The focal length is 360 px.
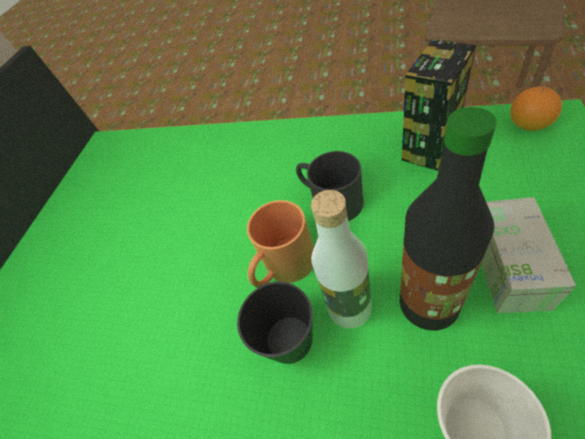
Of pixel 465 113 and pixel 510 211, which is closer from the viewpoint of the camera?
pixel 465 113

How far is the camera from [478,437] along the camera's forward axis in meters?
0.378

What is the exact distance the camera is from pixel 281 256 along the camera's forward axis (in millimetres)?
475

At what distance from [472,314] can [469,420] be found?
0.124 meters

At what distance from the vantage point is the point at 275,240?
1.871 ft

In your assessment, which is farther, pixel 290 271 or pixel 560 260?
pixel 290 271

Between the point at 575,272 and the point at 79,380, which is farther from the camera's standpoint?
the point at 79,380

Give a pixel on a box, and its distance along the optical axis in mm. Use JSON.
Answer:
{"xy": [433, 99], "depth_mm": 503}

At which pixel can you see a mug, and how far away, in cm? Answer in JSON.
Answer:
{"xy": [278, 232], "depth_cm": 56.0}

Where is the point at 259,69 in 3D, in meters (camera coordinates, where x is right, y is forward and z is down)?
(-0.210, 2.317, -0.970)

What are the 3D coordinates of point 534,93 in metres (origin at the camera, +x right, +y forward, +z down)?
(0.386, 0.572, -0.201)

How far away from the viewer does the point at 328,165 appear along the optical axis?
0.585 meters

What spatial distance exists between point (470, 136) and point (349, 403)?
0.337 meters

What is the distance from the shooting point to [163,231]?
650 mm

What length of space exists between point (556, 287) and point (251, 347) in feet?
1.117

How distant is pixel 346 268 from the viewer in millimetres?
360

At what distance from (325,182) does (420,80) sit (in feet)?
0.694

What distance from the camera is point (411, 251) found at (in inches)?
13.52

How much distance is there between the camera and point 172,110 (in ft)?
7.365

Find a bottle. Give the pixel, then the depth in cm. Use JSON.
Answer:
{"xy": [448, 226], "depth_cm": 29.5}
